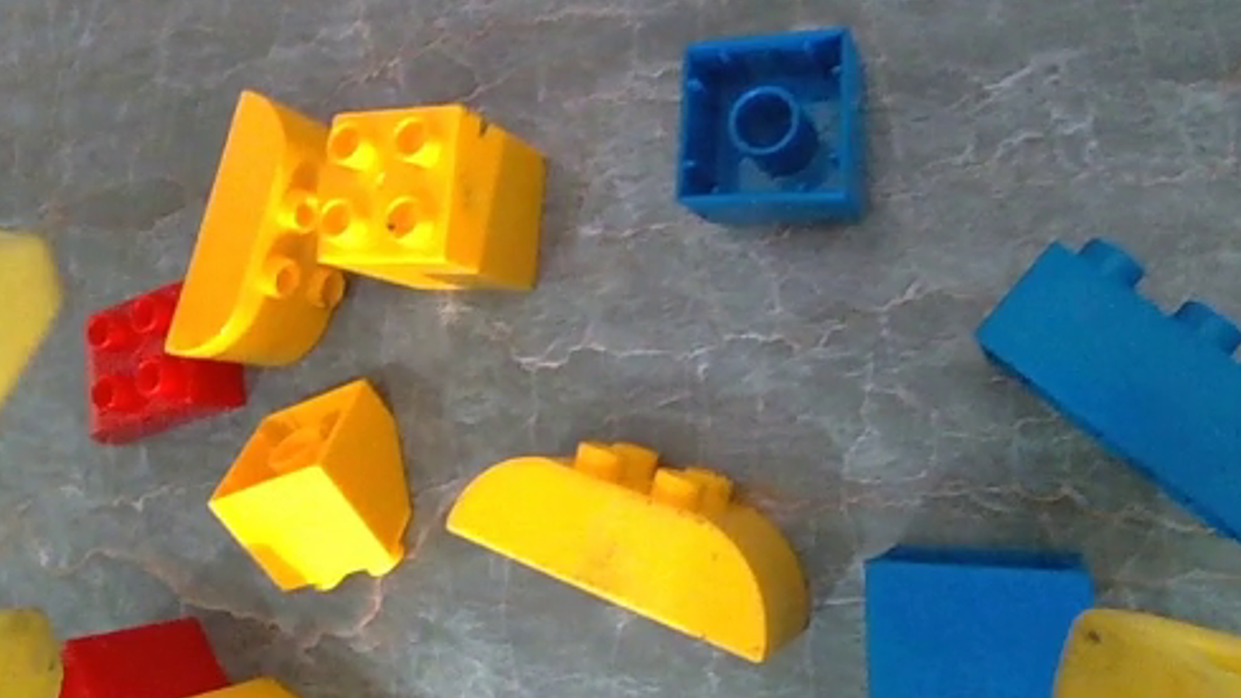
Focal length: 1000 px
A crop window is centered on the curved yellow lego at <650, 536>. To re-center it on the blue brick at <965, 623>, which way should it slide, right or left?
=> Right.
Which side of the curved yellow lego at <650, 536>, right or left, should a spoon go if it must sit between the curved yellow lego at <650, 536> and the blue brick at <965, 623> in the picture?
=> Right.
